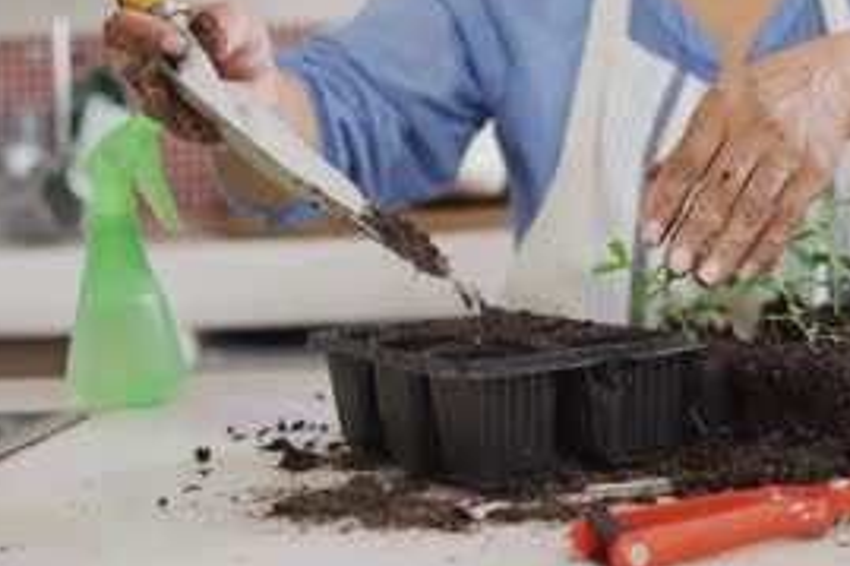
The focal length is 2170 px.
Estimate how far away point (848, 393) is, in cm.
108.4
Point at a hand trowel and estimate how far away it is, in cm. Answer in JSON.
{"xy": [194, 67], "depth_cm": 112.8}
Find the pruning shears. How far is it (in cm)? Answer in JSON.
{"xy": [750, 516], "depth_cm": 93.7}
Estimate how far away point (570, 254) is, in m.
1.431
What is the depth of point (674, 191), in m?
1.131
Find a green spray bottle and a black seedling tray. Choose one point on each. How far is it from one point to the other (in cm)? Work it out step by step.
Green spray bottle: at (124, 283), depth ≈ 124.9 cm
Black seedling tray: at (513, 396), depth ≈ 103.1 cm
Gap in the image plane ≈ 24.8 cm
Depth gap = 124.9 - 103.1 = 21.8 cm
Distance = √(gap in the image plane² + depth gap²) = √(24.8² + 21.8²) = 33.0 cm
